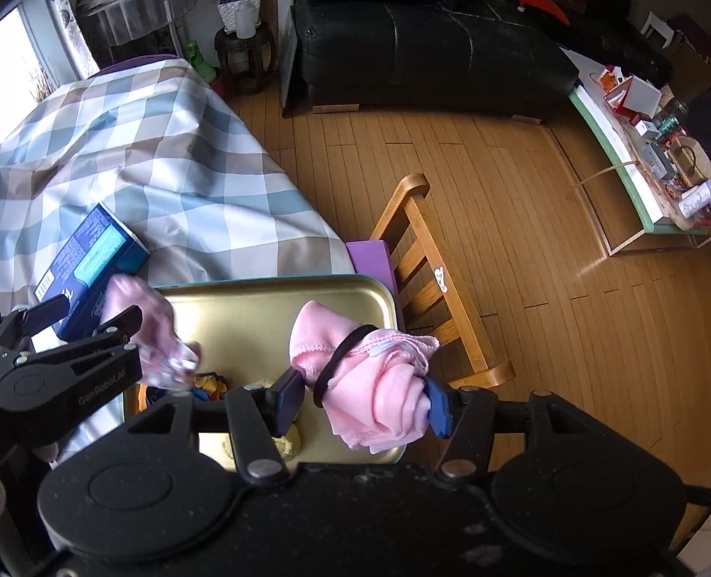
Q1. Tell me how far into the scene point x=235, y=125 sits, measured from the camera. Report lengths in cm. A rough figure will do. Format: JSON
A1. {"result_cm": 53}

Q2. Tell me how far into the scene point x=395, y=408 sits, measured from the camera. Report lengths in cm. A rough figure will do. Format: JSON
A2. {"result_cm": 11}

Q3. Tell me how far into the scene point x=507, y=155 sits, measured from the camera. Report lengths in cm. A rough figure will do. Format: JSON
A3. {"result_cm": 102}

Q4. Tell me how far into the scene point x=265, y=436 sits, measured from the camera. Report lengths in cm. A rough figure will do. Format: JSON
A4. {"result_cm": 7}

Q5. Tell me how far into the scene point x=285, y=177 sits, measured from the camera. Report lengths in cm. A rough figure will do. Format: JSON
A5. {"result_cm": 49}

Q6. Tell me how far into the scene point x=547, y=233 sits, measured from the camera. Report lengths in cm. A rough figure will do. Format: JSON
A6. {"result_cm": 93}

